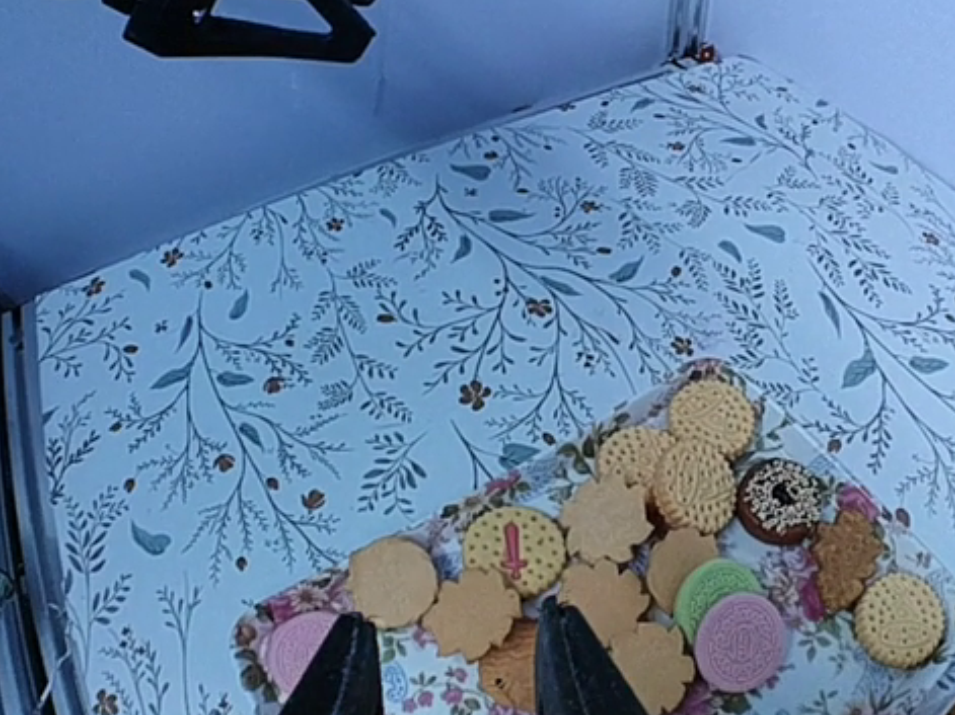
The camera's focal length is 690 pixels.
- Suppose the pink cookie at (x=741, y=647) stays put and the gripper edges right from the camera's view. Does the gap between them shrink?
= yes
- If this photo were flipped vertically, would the pink cookie appear on the left or right side of the gripper?
= right
